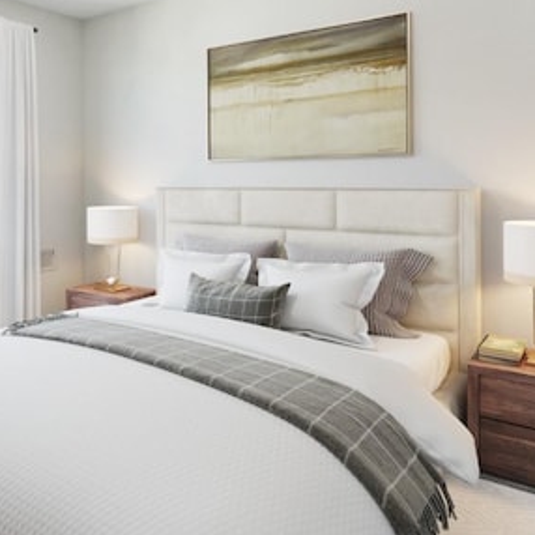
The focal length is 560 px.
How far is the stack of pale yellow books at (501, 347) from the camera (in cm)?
244.5
